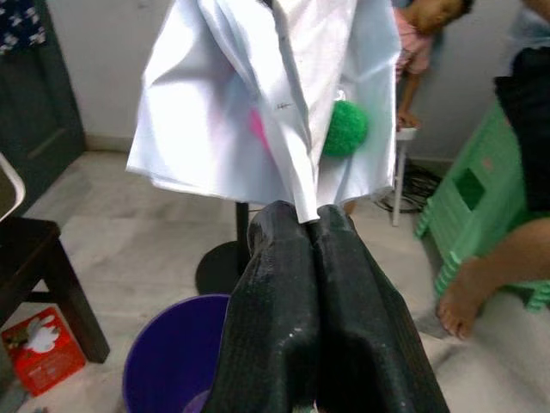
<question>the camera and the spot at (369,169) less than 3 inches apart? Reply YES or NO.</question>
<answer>NO</answer>
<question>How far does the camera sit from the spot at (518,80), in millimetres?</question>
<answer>816 millimetres, roughly.</answer>
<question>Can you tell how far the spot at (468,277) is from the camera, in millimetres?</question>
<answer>Roughly 901 millimetres from the viewpoint.</answer>
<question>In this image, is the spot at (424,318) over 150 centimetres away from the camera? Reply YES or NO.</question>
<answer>NO</answer>
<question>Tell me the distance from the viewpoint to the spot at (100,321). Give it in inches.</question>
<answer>Looks like 36.7 inches.</answer>
